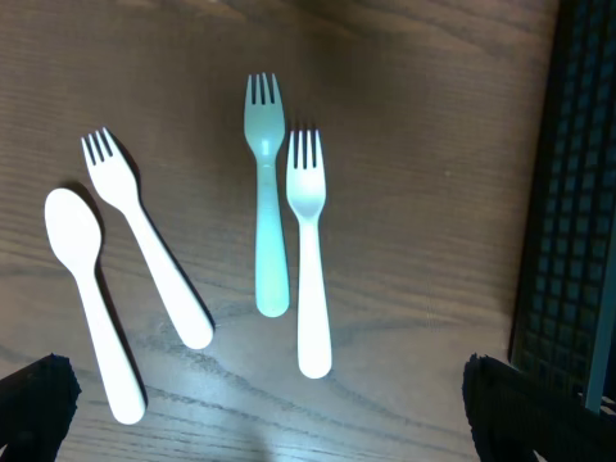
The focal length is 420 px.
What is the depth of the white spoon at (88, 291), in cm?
27.6
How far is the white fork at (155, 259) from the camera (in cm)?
27.8
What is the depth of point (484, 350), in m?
0.282
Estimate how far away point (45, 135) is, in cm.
27.6
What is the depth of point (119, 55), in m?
0.275
